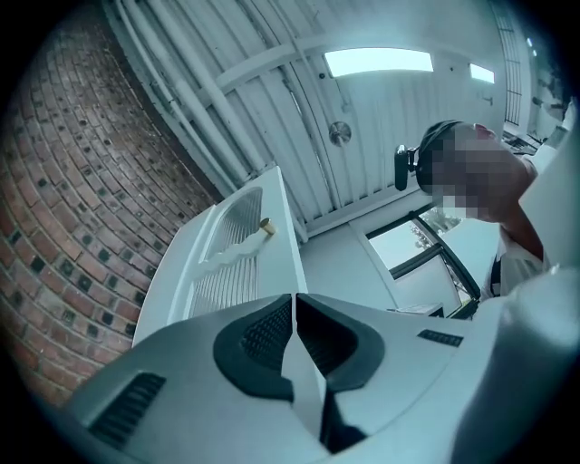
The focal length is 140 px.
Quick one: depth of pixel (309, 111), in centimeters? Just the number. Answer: 106.0
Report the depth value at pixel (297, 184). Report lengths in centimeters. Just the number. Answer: 158.9
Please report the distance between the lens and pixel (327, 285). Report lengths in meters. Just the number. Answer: 1.387
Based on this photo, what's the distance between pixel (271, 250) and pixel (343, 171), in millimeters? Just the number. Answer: 1656
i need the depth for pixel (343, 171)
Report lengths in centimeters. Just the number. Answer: 152.4
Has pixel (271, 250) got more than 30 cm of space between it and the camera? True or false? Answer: false
